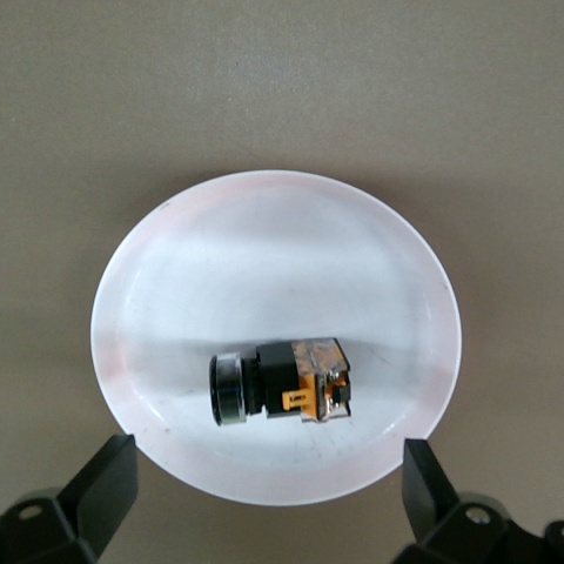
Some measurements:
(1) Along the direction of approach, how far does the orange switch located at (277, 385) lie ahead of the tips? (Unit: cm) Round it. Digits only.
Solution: 5
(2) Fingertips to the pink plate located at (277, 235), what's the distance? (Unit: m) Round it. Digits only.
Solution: 0.10
